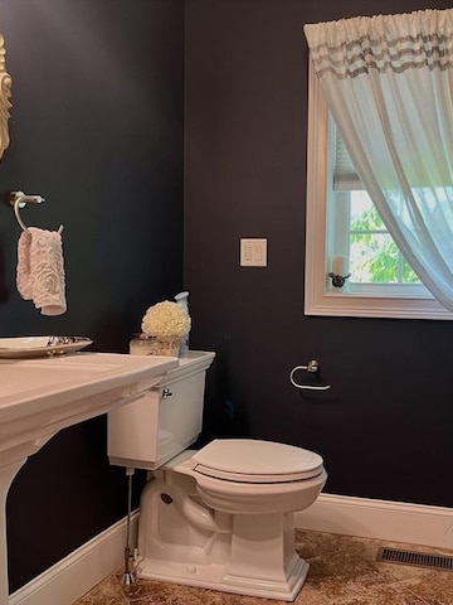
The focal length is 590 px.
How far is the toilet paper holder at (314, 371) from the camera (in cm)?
254.5
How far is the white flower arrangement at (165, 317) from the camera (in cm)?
214.5
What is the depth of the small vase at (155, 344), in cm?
218.0
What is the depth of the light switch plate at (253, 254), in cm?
260.4
